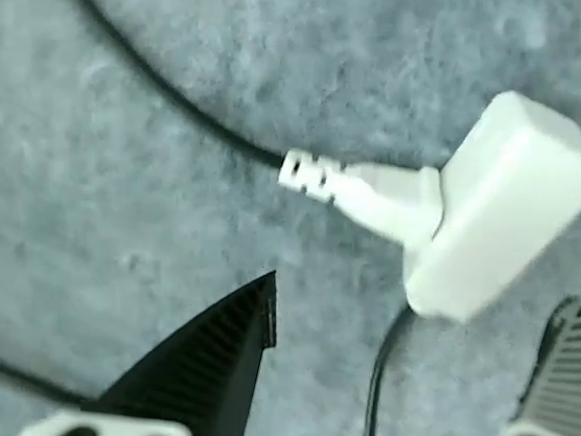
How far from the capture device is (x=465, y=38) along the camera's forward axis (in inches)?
4.29

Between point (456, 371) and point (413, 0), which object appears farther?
point (456, 371)

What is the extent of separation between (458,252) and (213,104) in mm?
67

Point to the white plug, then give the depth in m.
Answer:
(508, 213), 0.094 m

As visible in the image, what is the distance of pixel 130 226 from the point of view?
0.425 ft

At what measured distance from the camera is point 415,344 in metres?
0.148

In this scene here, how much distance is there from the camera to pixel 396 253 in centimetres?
13.4

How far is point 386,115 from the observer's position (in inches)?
4.59

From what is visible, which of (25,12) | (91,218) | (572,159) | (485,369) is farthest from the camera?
(485,369)

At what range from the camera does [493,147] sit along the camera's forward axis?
95mm

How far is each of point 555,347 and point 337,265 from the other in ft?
0.192

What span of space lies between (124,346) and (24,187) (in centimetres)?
5.6

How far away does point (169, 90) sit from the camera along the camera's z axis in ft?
0.373

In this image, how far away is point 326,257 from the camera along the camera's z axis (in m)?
0.134

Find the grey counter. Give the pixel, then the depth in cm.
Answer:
(120, 156), 12.1 cm

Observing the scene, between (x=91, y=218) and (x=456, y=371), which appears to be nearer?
(x=91, y=218)

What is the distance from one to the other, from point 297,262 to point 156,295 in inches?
1.68

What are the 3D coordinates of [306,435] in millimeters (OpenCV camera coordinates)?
(6, 75, 164)

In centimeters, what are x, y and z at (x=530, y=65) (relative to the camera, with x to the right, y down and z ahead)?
(5.7, -3.6, 11.2)
